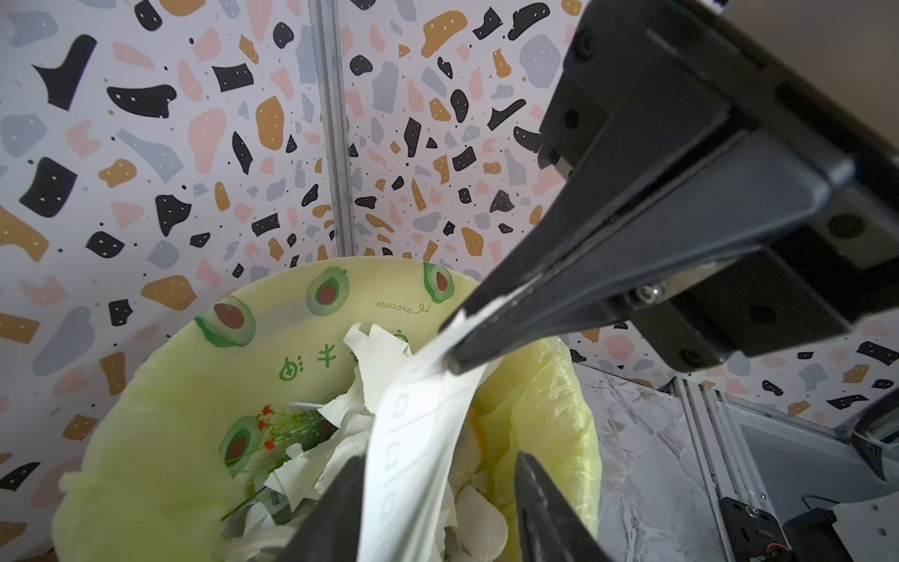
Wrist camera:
Q1. If this photo were flipped horizontally, would the green sprig at 291,428 appear on the right or left side of the gripper?
A1. right

Q2. If the green sprig at 291,428 swapped spots with whatever lies at the centre of the frame, would the centre item head left or right?
A2. left

